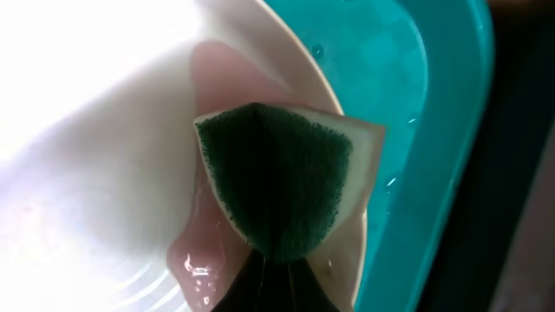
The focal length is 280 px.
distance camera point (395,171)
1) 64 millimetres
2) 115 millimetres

2

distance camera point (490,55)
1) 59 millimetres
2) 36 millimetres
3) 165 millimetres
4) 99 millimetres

4

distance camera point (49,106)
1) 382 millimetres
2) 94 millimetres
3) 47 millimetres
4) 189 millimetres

2

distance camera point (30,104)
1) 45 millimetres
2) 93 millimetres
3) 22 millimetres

2

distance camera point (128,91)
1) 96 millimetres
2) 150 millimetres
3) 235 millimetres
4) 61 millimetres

1

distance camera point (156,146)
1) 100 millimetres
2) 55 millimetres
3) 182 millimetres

1

